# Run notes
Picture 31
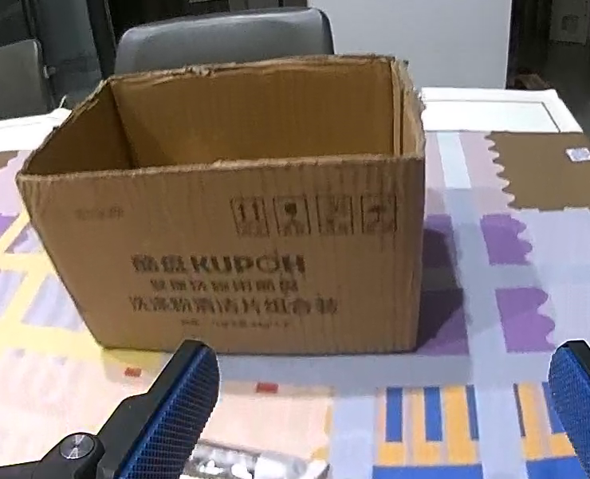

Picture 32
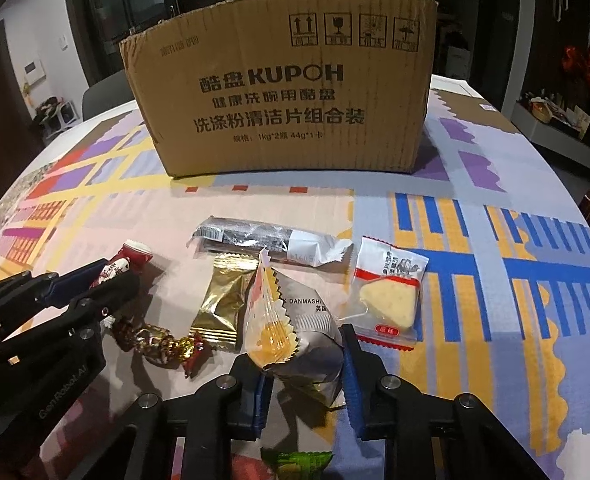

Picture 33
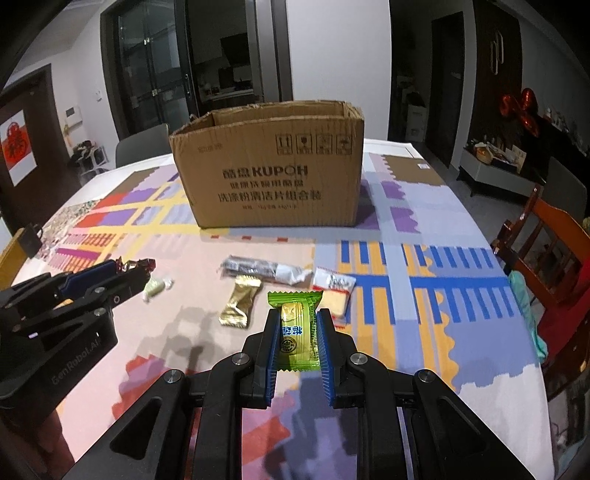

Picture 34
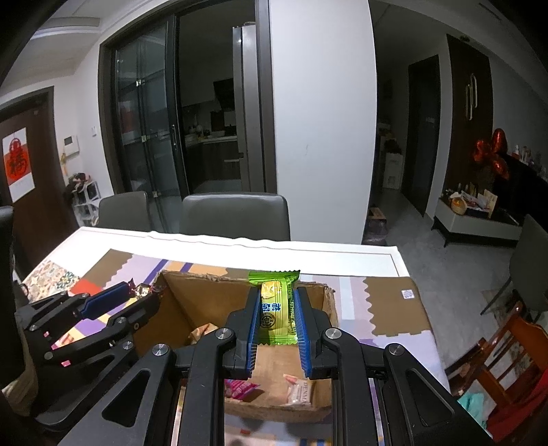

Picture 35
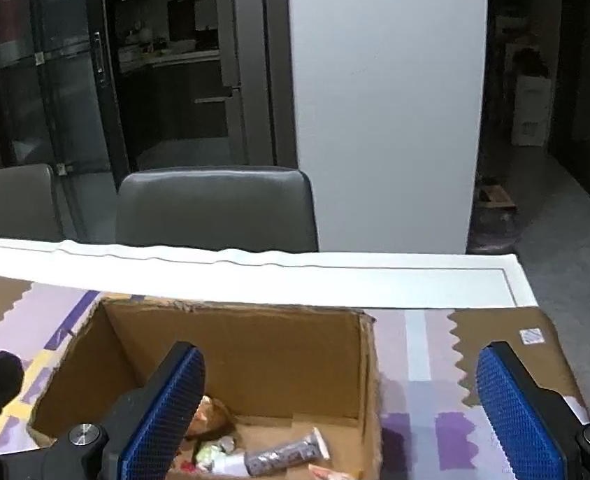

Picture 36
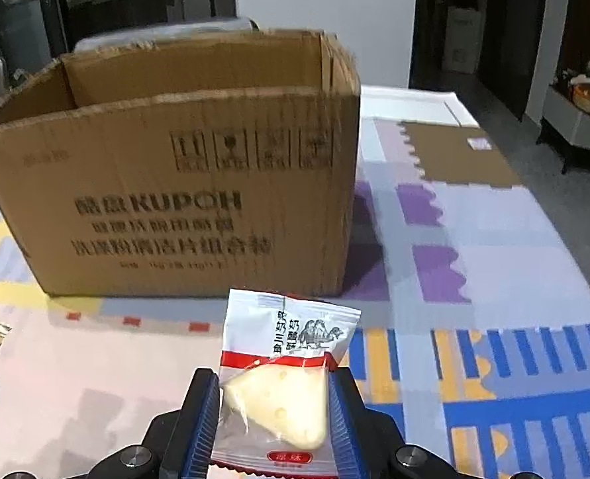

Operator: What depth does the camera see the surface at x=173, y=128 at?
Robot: Roughly 19.1 cm
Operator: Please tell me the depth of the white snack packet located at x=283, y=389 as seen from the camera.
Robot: Roughly 10.9 cm
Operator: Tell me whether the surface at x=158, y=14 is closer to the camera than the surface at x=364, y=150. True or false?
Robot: False
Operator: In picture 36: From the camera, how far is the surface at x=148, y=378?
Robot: Roughly 23.2 cm
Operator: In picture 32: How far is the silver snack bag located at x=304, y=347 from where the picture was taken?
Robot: Roughly 7.3 cm
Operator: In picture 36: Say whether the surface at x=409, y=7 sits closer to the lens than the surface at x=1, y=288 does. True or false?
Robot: False
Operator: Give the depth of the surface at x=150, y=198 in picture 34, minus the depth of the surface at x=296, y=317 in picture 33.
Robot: 152.2 cm
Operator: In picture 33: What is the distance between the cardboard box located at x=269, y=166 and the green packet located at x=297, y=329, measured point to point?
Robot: Roughly 19.7 cm
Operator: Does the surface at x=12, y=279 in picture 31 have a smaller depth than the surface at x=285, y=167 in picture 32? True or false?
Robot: False
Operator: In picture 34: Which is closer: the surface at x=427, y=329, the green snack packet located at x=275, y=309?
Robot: The green snack packet located at x=275, y=309
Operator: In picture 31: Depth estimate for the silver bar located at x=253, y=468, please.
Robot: Roughly 24.7 cm
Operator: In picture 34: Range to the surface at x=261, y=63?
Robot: Roughly 89.7 cm
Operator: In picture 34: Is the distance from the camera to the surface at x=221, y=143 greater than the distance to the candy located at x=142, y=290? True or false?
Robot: True
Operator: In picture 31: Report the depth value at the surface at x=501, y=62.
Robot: Roughly 129.0 cm
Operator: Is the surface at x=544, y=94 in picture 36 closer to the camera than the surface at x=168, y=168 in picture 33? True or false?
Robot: False
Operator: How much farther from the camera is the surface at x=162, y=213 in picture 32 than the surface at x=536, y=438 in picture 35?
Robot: 13.9 cm
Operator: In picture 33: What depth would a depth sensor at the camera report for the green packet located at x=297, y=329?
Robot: Roughly 10.5 cm
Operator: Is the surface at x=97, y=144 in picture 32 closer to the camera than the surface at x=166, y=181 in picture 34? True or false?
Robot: True
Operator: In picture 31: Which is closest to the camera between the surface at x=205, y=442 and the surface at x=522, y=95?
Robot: The surface at x=205, y=442
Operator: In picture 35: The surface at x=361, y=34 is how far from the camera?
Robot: Roughly 115.5 cm
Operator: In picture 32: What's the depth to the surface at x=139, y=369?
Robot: Roughly 12.4 cm
